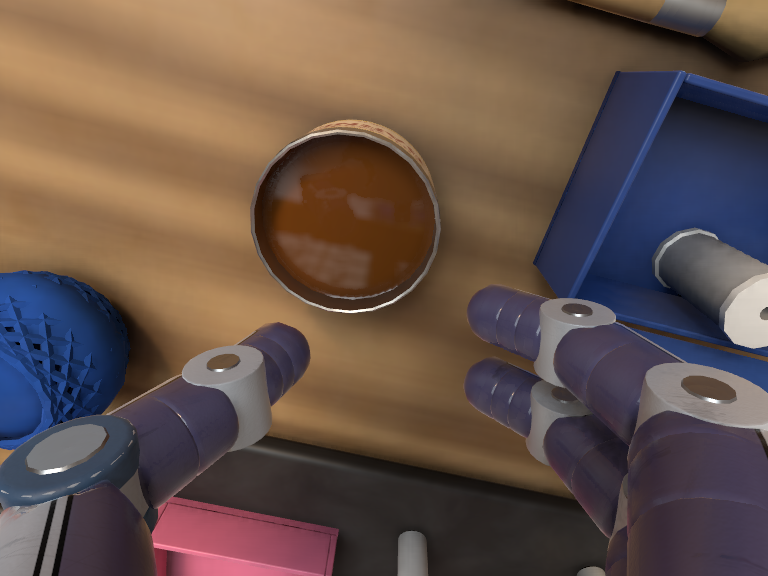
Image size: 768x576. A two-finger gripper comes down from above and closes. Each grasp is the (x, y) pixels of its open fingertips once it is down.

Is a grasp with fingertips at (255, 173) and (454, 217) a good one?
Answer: Yes

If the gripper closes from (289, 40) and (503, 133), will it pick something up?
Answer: No

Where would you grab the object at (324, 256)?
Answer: [[256, 166], [445, 244]]

